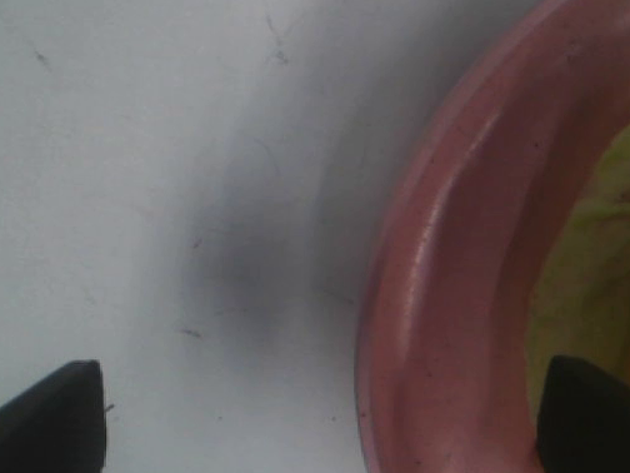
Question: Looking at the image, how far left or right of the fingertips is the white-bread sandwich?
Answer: 7.3 cm right

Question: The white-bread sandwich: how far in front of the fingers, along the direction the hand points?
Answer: about 3.9 cm

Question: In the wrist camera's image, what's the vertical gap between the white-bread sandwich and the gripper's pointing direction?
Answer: 2.1 cm up

